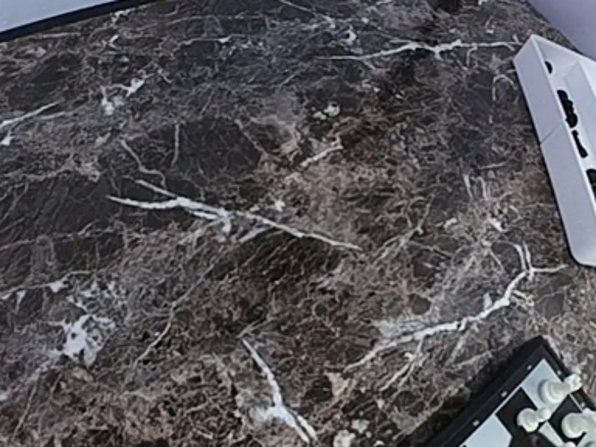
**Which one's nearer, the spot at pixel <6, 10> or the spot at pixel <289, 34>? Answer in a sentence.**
That's the spot at pixel <6, 10>.

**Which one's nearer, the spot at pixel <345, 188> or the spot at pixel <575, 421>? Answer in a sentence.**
The nearer one is the spot at pixel <575, 421>.

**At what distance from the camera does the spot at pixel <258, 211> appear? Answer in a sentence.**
I'd say 356mm.

